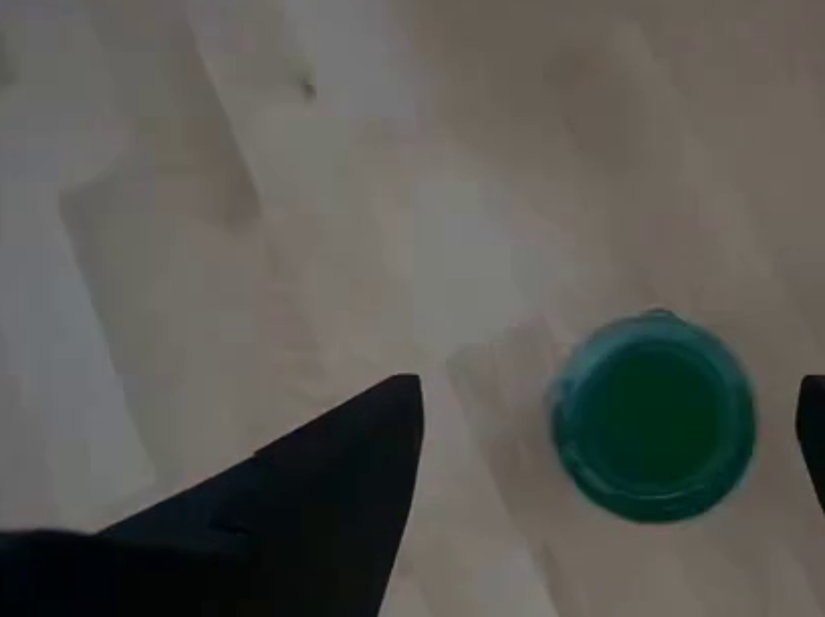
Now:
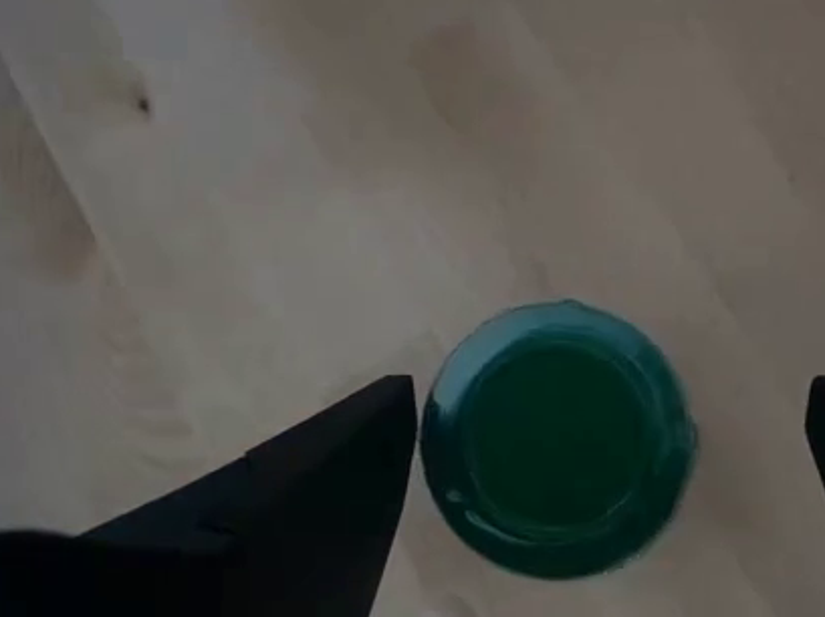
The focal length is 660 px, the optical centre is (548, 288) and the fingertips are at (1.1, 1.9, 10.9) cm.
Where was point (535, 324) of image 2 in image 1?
[640, 332]
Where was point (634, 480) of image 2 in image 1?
[709, 455]
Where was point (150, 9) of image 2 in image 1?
[320, 5]
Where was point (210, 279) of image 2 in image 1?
[354, 247]
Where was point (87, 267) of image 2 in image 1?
[254, 224]
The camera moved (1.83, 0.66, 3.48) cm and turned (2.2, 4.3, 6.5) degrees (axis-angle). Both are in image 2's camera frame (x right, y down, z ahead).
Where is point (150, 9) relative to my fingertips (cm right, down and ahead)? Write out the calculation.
Same point in image 1: (320, 5)
Lens distortion: small
Without the rotation = (320, 5) rotated by (-2.2, -4.3, -6.5) degrees = (237, 57)
Parallax in x = 237 − 150 = 87 px
Pixels from centre = 237 − 548 = -311 px
Depth = (focal length × move right − pixels from centre × move ahead) ÷ parallax = (660 × 1.83 − (-311) × 3.48) ÷ 87 = (1207.8 − (-1082.28)) ÷ 87 = 2290.08 ÷ 87 = 26.3 cm
Right of the camera ≈ -16.1 cm
Down from the camera ≈ -11.3 cm
Offset = (right, down, depth) − fingertips = (-16.1, -11.3, 26.3) − (1.1, 1.9, 10.9) = (-17.2, -13.2, 15.4) cm
Between the fingers? no
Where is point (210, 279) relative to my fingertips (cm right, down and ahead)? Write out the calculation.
Same point in image 1: (354, 247)
Lens distortion: small
Without the rotation = (354, 247) rotated by (-2.2, -4.3, -6.5) degrees = (297, 297)
Parallax in x = 297 − 210 = 87 px
Pixels from centre = 297 − 548 = -251 px
Depth = (focal length × move right − pixels from centre × move ahead) ÷ parallax = (660 × 1.83 − (-251) × 3.48) ÷ 87 = (1207.8 − (-873.48)) ÷ 87 = 2081.28 ÷ 87 = 23.9 cm
Right of the camera = (x − centre x) × depth ÷ focal length = (210 − 548) × 23.9 ÷ 660 = -12.2 cm
Down from the camera = (y − centre y) × depth ÷ focal length = (279 − 288) × 23.9 ÷ 660 = -0.3 cm
Offset = (right, down, depth) − fingertips = (-12.2, -0.3, 23.9) − (1.1, 1.9, 10.9) = (-13.3, -2.2, 13.0) cm
Between the fingers? no
